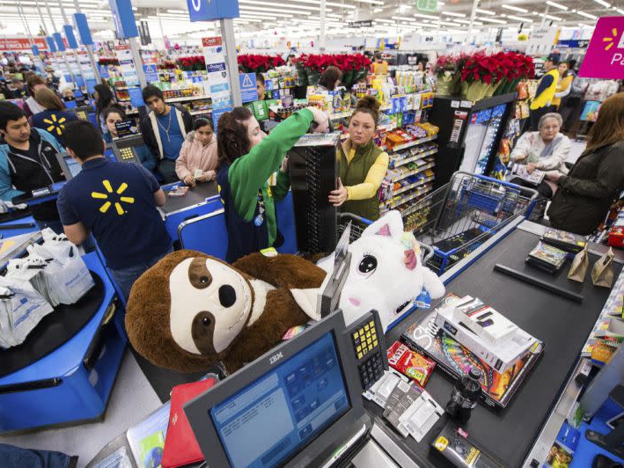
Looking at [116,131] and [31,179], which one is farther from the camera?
[116,131]

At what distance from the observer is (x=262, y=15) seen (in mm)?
27583

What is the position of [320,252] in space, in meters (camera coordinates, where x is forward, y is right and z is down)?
(1.92, 0.05, 0.12)

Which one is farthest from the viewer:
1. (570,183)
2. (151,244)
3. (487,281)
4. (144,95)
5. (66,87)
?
(66,87)

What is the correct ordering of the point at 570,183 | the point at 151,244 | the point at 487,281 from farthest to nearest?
the point at 570,183, the point at 151,244, the point at 487,281

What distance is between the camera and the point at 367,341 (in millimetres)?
1025

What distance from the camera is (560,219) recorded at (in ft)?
9.51

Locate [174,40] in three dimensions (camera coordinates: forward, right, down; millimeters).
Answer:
(26402, -11514, -16259)

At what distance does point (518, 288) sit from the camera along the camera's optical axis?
1.69 metres

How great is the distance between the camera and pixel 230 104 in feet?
10.3

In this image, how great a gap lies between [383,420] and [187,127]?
4.01 meters

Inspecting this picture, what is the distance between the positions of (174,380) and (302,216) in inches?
67.9

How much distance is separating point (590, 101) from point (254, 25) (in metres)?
36.4

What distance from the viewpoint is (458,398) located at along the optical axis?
103 centimetres

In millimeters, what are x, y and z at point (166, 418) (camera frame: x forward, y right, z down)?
(1270, -586, 743)

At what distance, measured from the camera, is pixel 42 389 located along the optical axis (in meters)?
1.89

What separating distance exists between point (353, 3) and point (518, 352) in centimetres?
2911

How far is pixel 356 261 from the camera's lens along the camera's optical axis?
1335 mm

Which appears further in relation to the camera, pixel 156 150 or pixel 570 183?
pixel 156 150

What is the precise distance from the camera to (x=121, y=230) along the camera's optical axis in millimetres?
2111

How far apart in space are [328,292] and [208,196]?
2.48m

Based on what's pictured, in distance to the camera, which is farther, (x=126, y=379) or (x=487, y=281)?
(x=126, y=379)

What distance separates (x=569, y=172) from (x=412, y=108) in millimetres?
1826
